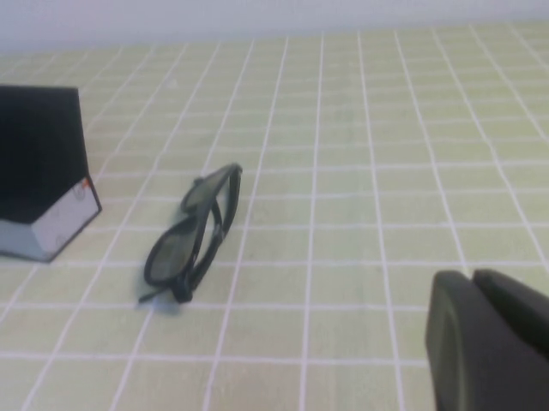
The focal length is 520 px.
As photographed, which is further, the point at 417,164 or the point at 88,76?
the point at 88,76

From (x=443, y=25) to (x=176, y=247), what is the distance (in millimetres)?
518

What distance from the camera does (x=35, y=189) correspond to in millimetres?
392

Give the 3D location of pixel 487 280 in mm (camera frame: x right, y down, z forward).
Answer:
(43, 13, 106)

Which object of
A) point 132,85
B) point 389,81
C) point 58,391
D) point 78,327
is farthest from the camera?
point 132,85

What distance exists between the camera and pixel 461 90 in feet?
1.766

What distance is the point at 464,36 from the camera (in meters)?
0.656

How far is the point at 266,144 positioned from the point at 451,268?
0.737 ft

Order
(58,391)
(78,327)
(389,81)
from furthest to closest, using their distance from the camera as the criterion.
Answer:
1. (389,81)
2. (78,327)
3. (58,391)

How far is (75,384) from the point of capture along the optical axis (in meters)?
0.294

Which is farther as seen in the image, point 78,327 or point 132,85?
point 132,85

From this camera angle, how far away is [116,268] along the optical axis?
36.9 centimetres

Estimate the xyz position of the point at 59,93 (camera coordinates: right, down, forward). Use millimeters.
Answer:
(-153, -88, 376)

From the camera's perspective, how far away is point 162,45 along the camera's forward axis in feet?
2.519

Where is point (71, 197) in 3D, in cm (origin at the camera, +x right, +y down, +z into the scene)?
(-15.1, -1.5, 39.4)

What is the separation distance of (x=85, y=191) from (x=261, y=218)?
139 mm

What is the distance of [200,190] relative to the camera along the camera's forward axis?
40.4cm

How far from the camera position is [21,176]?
0.405 m

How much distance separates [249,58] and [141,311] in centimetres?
44.5

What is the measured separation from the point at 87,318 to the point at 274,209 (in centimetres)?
15.7

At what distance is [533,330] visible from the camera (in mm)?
80

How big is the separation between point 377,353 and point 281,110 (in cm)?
32.7

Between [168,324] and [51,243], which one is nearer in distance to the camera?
[168,324]
